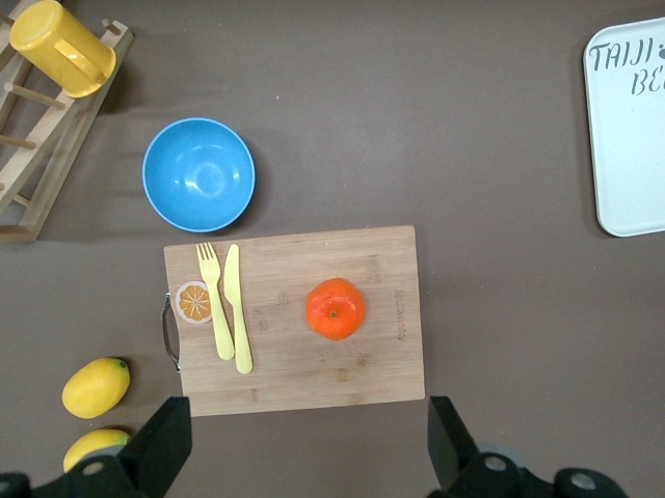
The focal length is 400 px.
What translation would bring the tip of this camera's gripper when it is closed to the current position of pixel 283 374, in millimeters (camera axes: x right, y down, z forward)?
(-60, 100, 376)

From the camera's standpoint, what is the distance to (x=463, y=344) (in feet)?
1.798

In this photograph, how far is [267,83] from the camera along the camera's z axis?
20.28 inches

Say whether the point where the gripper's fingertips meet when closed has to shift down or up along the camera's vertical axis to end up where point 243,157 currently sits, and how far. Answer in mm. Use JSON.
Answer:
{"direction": "up", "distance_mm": 181}

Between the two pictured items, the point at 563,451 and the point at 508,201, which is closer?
the point at 508,201

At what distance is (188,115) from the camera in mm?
520

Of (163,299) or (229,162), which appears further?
(163,299)

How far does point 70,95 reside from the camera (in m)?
0.465

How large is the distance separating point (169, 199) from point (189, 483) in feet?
1.324

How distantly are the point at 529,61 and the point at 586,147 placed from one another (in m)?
0.134

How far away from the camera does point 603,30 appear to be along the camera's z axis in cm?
50.3

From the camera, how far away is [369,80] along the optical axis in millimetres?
514

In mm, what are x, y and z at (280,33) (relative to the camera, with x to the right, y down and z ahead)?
(-71, -280, 509)

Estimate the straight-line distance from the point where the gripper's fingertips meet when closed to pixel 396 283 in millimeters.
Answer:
374

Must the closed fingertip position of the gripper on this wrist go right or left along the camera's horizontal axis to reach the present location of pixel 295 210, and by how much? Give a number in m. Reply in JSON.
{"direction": "left", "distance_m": 0.043}

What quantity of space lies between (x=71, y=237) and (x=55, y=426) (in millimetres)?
271

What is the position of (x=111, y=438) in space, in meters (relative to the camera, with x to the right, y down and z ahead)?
(-0.298, 0.246, 0.531)

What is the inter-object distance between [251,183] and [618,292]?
0.506 metres

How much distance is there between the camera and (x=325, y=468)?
22.33 inches

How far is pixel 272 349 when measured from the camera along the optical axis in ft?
1.761

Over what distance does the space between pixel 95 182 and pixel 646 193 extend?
72.9 centimetres

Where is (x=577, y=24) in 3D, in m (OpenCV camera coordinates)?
(0.306, -0.291, 0.506)

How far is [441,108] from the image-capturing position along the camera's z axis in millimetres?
517

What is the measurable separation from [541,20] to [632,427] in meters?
0.564

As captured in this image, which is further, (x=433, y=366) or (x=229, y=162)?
(x=433, y=366)
